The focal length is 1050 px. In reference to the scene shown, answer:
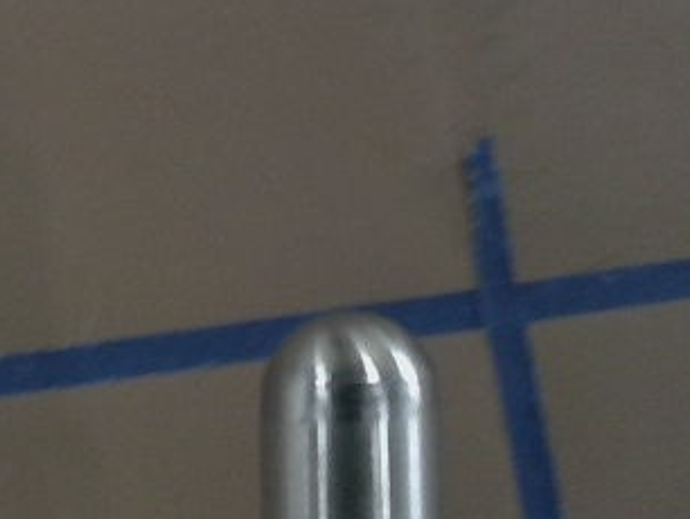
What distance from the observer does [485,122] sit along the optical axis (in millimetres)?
236

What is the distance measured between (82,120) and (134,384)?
60 millimetres

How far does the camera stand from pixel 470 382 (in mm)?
236

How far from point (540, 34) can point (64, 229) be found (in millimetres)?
115

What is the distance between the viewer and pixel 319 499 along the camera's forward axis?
10.9cm

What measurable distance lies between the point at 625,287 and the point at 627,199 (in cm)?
2.0

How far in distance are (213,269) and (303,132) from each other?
3.7 centimetres

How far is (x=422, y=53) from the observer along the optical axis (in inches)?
9.26

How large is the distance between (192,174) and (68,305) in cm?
4.0

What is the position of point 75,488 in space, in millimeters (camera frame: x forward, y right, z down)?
(228, -59, 50)

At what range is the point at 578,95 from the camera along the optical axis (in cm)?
23.8

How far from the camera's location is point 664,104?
0.240 meters

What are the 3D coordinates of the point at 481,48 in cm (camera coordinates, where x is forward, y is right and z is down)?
(23.6, 3.0, -4.7)

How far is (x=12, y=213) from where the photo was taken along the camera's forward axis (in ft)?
0.748

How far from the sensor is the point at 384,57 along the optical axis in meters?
0.235

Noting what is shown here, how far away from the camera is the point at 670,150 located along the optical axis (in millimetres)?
240

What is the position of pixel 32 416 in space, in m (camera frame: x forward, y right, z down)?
(0.228, -0.069, 0.035)

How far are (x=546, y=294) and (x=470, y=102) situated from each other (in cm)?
4.6
